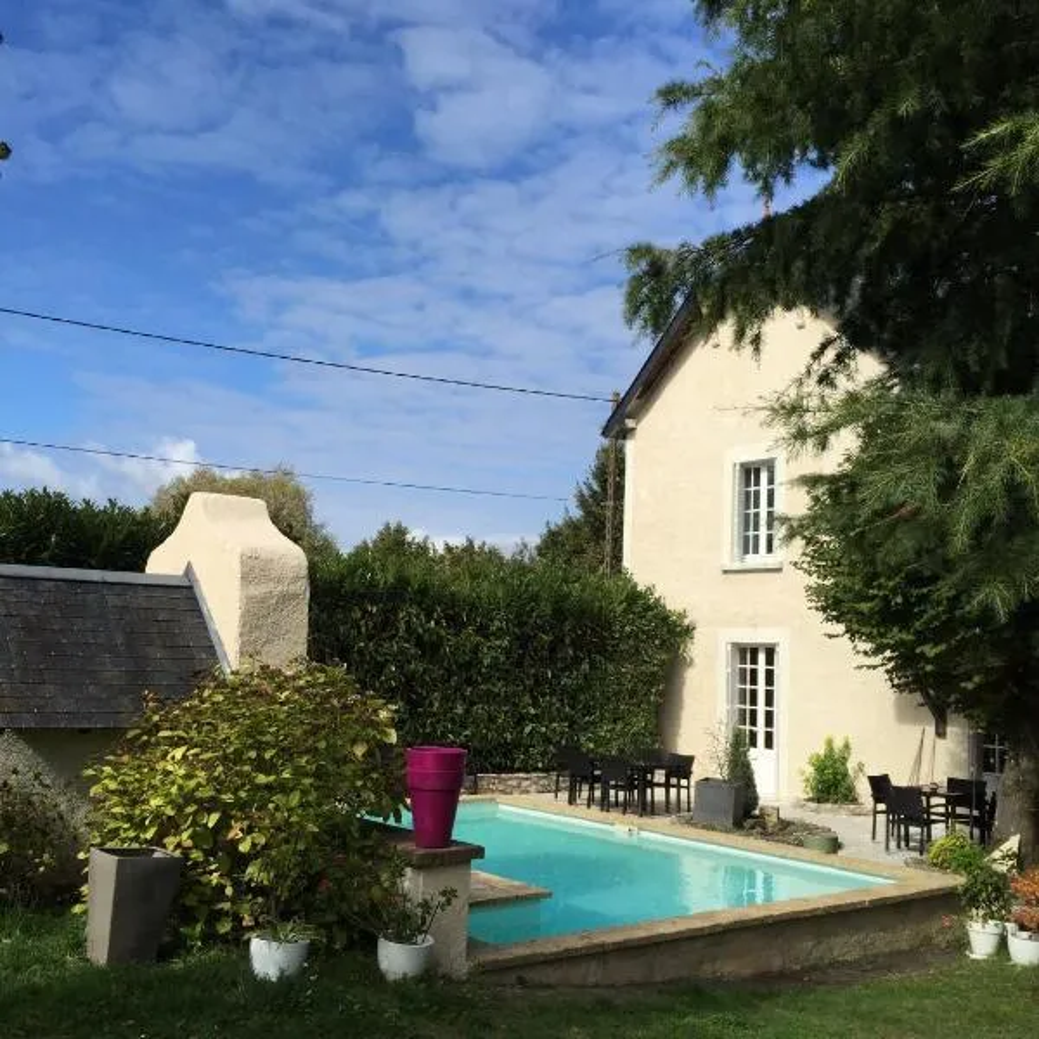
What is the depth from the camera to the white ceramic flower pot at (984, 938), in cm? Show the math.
Edge pixels: (984, 920), (984, 960)
Real size parallel to the image plane: about 31.4 cm
Size in the image = 960 - 920 = 40 px
Focal length: about 1160 px
Depth = focal length * real size / size in the image = 1160 * 31.4 / 40 = 910.6 cm
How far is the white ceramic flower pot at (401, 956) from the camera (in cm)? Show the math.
Edge pixels: (376, 956), (430, 956)
Real size parallel to the image plane: about 30.0 cm
Size in the image = 430 - 376 = 54 px
Depth = focal length * real size / size in the image = 1160 * 30.0 / 54 = 644.4 cm
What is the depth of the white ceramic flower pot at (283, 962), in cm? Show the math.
Edge pixels: (248, 957), (308, 957)
Real size parallel to the image plane: about 30.9 cm
Size in the image = 308 - 248 = 60 px
Depth = focal length * real size / size in the image = 1160 * 30.9 / 60 = 597.4 cm
